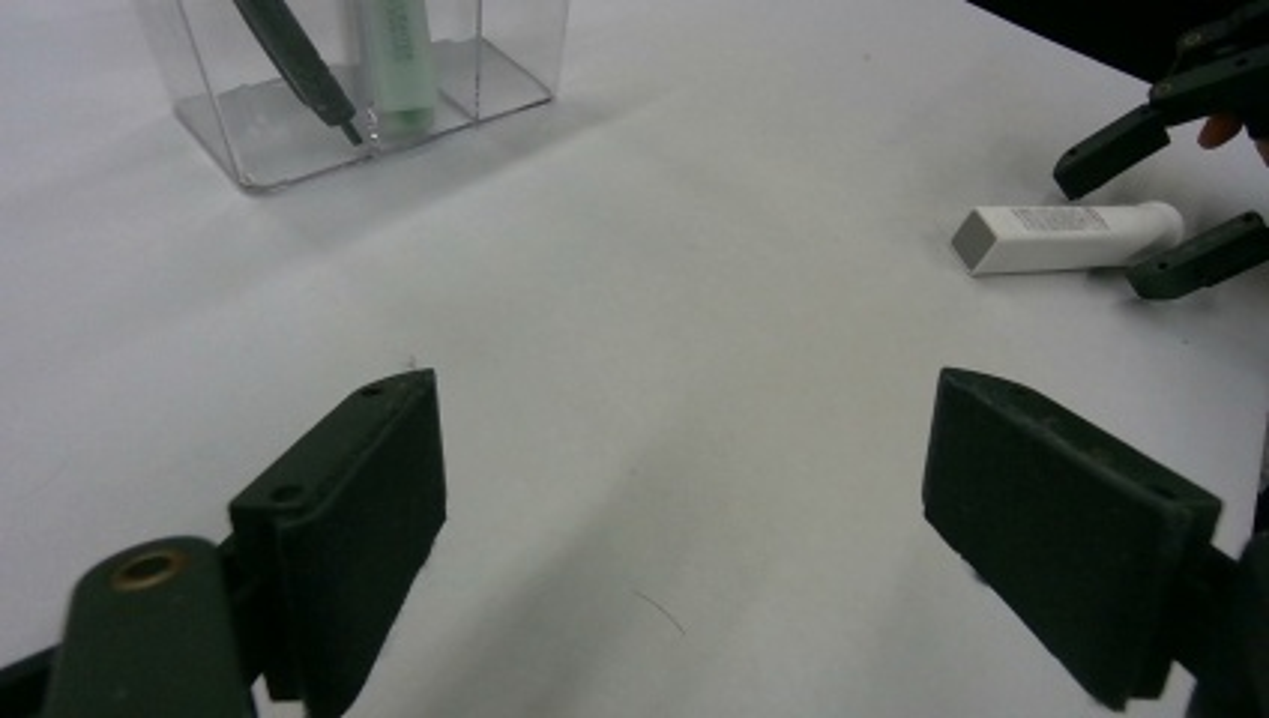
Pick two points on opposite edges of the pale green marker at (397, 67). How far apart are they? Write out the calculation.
Real span ≈ 2.2 cm
Edges: (363, 69), (432, 65)
Apparent span = √((432 - 363)² + (69 - 65)²) = 69 px
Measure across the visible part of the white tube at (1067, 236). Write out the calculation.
Real span ≈ 2.3 cm
Edges: (1067, 209), (1069, 269)
Apparent span = √((1069 - 1067)² + (269 - 209)²) = 60 px
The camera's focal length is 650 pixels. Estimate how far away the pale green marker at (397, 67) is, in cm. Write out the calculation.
Depth = focal length × real span / apparent span = 650 × 2.2 / 69 = 20.7 cm
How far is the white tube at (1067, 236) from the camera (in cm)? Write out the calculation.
Depth = focal length × real span / apparent span = 650 × 2.3 / 60 = 24.9 cm
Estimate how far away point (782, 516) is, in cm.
16.5
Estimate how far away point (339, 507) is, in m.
0.067
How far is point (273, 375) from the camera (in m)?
0.161
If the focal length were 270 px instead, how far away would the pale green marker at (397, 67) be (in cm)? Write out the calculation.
Depth = focal length × real span / apparent span = 270 × 2.2 / 69 = 8.6 cm
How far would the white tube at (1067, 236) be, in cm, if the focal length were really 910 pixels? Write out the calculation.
Depth = focal length × real span / apparent span = 910 × 2.3 / 60 = 34.9 cm
